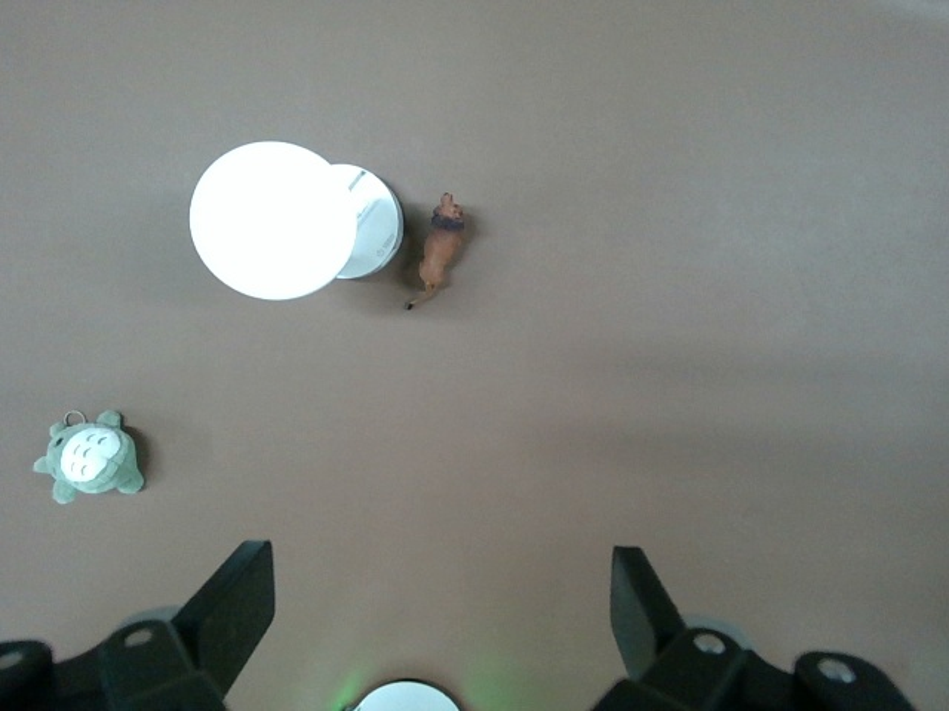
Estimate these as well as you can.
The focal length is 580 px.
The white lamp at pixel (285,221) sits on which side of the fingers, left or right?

left

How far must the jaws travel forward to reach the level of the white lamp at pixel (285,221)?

10 inches

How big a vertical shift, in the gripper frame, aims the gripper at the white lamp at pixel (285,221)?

6 inches up

